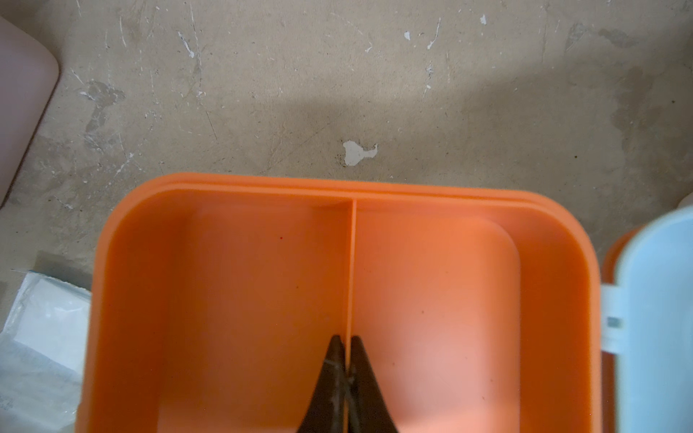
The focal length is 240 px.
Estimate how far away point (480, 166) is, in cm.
21.1
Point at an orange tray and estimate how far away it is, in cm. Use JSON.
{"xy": [244, 300], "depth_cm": 9.8}
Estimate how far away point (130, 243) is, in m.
0.080
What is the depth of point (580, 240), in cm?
7.5
